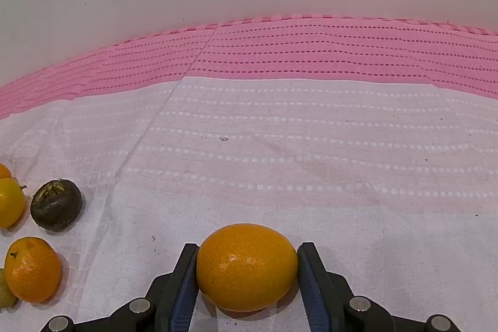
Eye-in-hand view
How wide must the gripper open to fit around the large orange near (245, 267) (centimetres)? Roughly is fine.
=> 4 centimetres
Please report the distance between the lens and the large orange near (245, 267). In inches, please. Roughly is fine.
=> 4 inches
